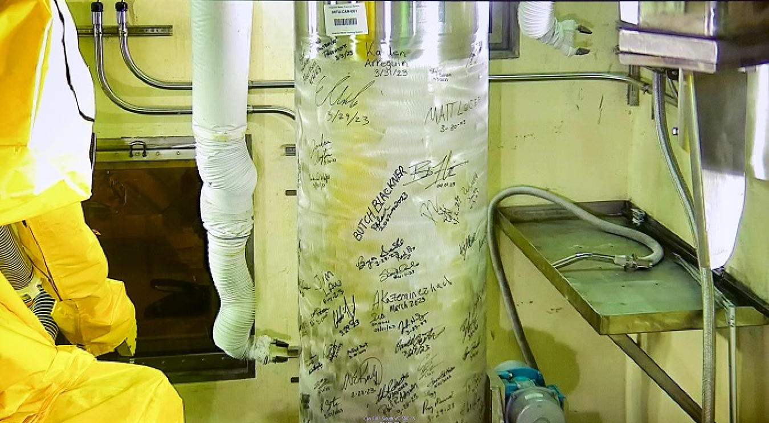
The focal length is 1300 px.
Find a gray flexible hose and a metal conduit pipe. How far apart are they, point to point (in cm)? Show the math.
Gray flexible hose: at (575, 212), depth ≈ 468.1 cm
Metal conduit pipe: at (257, 86), depth ≈ 457.6 cm
Offset across the image ≈ 122.1 cm
Depth offset = 468.1 - 457.6 = 10.5 cm
Straight-line distance = sqrt(offset across the image^2 + depth offset^2) = sqrt(122.1^2 + 10.5^2) = 122.6 cm
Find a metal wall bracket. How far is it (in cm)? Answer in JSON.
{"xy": [131, 31], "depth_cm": 448.3}
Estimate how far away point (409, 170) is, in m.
3.60
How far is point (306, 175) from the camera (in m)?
3.71
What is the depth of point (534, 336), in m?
4.96
